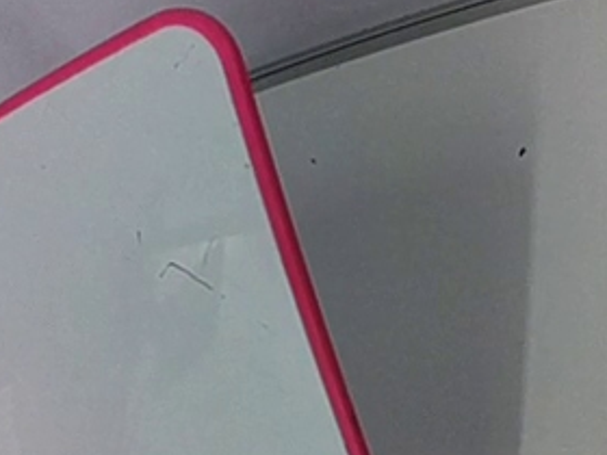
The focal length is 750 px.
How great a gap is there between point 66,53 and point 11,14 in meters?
0.074

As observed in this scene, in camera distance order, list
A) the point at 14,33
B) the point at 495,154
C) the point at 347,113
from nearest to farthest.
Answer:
1. the point at 495,154
2. the point at 347,113
3. the point at 14,33

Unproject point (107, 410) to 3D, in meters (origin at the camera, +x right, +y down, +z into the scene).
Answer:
(-0.083, 0.074, 0.297)

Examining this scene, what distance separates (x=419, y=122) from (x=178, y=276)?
291 millimetres

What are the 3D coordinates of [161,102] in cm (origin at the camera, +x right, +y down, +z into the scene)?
(-4.7, -4.1, 24.3)

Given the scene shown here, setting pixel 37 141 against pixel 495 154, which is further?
pixel 495 154

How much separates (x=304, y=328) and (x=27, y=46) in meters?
0.655

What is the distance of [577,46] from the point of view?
45.7cm

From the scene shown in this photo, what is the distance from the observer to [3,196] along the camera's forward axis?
0.297m

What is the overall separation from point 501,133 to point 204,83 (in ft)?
0.885

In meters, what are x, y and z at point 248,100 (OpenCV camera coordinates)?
(-0.017, -0.039, 0.229)

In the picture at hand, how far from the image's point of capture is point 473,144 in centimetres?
46.3

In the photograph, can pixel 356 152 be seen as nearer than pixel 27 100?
No

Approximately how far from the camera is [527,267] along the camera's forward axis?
0.388 m

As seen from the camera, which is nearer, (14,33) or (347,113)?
(347,113)

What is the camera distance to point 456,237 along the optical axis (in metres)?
0.431

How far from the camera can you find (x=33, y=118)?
276 millimetres

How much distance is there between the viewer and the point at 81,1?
0.694m

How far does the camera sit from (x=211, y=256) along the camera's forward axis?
0.814ft

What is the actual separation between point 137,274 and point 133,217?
0.021 m

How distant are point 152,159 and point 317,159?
1.004ft

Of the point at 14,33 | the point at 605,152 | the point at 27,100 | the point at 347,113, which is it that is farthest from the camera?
the point at 14,33

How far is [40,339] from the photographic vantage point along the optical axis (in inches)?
12.12
